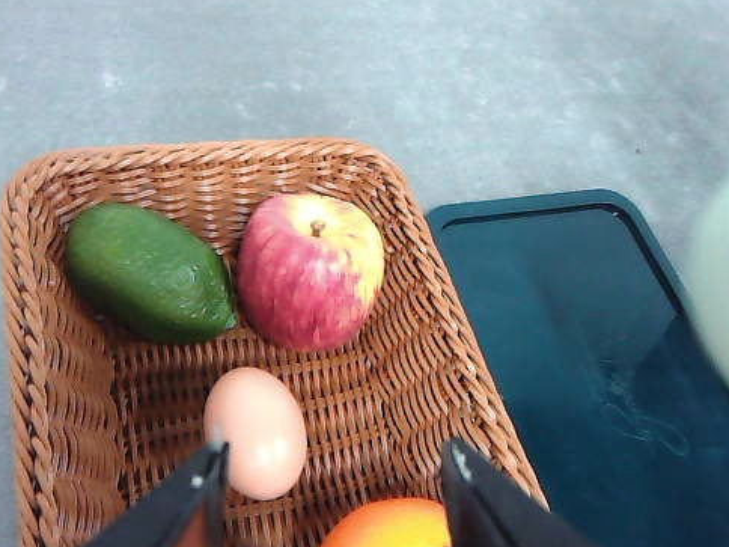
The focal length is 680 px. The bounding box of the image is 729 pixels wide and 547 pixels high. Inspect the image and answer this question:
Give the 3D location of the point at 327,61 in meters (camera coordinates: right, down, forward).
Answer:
(-0.027, -0.155, 0.505)

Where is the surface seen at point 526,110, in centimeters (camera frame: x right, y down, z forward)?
(12.2, -12.3, 52.8)

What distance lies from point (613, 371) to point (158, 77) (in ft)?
1.120

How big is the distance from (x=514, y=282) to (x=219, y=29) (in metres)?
0.276

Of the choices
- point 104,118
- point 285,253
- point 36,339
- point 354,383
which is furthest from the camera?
point 104,118

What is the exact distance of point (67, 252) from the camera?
308mm

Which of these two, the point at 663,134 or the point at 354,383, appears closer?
the point at 354,383

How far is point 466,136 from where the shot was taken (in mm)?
495

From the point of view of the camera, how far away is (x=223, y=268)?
0.324 m

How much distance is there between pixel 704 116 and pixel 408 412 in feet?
1.318

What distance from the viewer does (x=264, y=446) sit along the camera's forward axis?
0.922 ft

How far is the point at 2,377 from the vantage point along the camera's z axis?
320 millimetres

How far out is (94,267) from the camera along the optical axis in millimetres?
300

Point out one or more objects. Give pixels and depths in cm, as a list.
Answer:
- apple [312, 268]: 30.0 cm
- tray [594, 386]: 39.6 cm
- basket [68, 433]: 26.8 cm
- green avocado [148, 271]: 30.0 cm
- egg [255, 433]: 28.3 cm

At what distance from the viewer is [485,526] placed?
0.097 metres

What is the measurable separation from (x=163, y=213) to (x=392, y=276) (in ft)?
0.407

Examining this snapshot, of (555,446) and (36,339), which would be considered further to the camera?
(555,446)

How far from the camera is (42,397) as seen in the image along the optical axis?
0.842 feet
